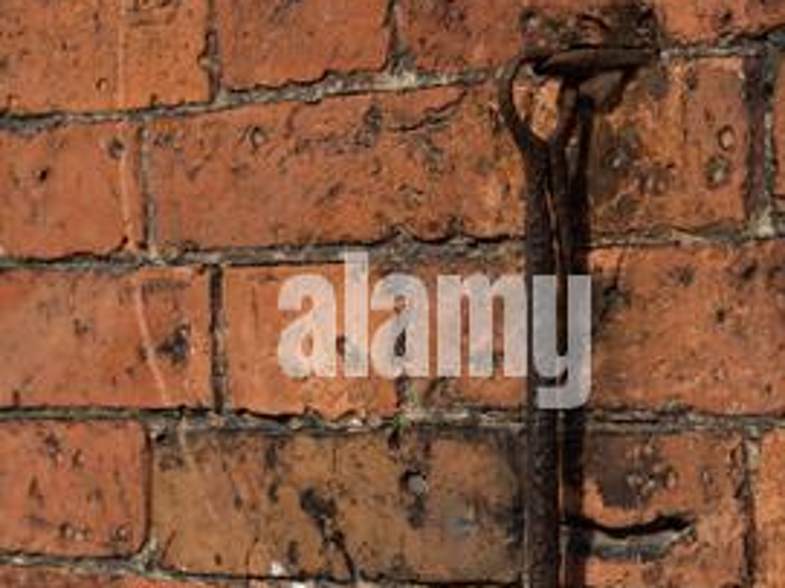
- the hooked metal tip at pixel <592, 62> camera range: 1.24 m.
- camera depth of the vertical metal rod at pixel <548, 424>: 1.24 m.
